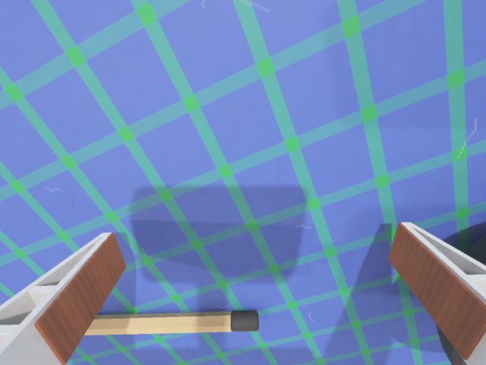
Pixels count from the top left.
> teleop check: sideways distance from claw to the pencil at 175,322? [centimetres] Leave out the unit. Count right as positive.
-3.8
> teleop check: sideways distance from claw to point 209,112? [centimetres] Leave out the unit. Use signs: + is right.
-1.6
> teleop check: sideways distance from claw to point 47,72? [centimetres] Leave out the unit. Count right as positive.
-6.8
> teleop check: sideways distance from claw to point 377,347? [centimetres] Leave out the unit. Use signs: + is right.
+7.2
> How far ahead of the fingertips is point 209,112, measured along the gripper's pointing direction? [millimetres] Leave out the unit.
9
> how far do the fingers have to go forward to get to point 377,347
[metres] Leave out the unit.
0.007
